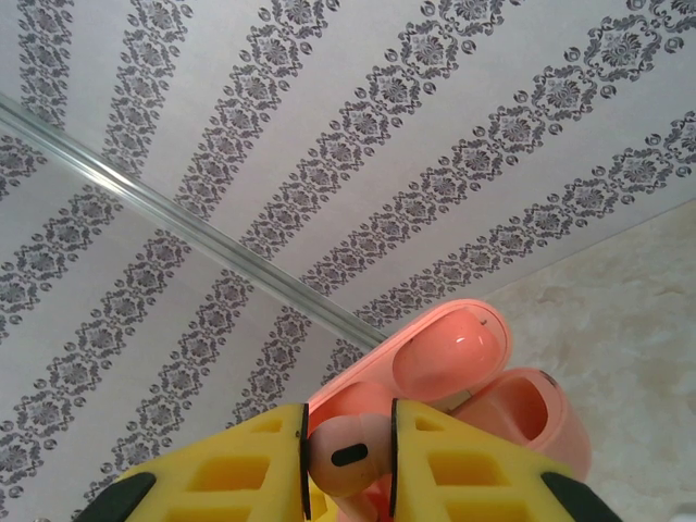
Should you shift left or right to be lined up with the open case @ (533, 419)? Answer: right
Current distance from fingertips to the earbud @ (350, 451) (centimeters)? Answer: 1.2
